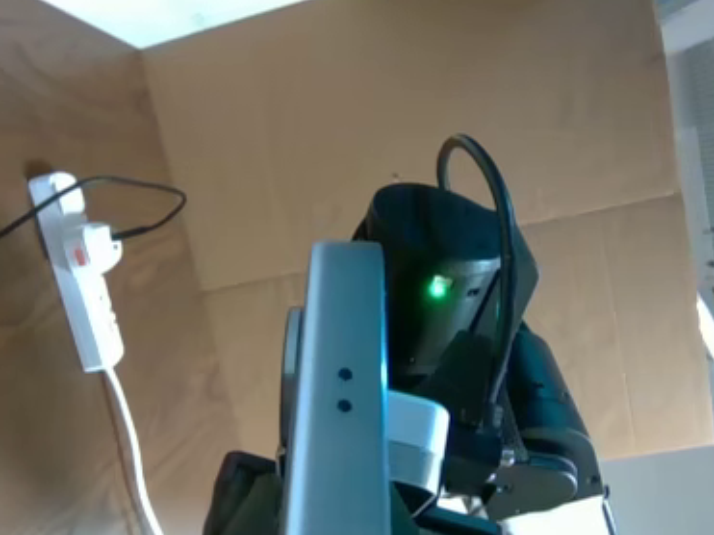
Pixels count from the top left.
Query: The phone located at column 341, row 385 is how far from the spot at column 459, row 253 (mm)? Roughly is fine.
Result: 154 mm.
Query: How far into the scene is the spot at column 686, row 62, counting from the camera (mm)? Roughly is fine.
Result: 3498 mm.
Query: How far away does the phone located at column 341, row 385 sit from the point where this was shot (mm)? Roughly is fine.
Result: 90 mm.
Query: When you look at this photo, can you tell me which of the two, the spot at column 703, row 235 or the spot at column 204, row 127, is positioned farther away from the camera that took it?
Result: The spot at column 703, row 235.
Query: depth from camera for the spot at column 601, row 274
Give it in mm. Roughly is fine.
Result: 1007 mm.
